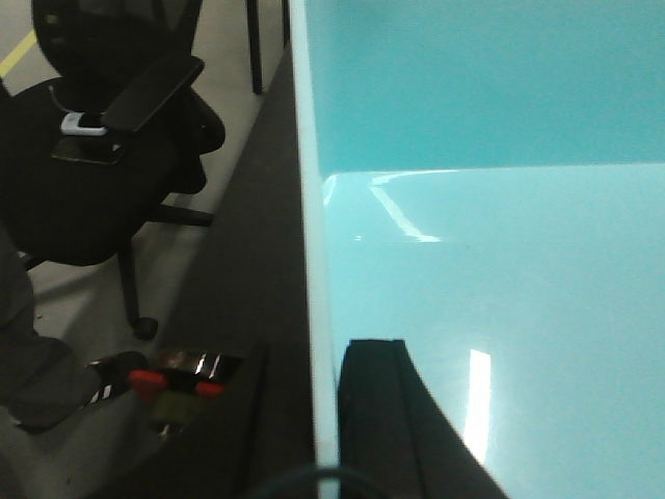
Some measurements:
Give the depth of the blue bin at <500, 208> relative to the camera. about 227 mm
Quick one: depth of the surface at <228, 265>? about 536 mm
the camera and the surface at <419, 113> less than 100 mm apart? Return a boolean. false
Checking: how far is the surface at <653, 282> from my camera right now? about 211 mm
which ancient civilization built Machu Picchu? Machu Picchu was built by the Inca in the 15th century.
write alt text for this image View over the edge of a shiny light blue container, with a black office chair and someone's foot on the left.
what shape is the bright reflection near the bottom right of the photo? a narrow, upright strip
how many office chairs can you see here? There is one office chair.
